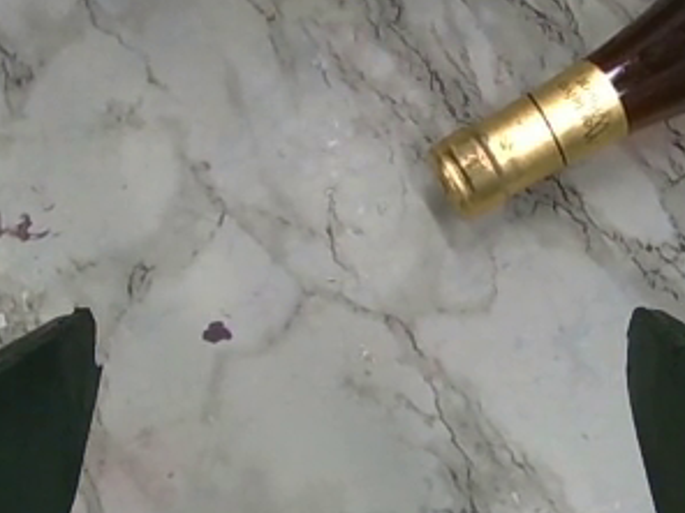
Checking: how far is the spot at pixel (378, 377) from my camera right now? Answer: 31.3 cm
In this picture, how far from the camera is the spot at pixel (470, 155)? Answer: 29.0 cm
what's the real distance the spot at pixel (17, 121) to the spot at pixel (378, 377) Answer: 16.1 cm
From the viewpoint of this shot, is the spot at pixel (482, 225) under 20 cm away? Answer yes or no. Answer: no
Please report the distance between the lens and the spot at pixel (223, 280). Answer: 32.1 cm
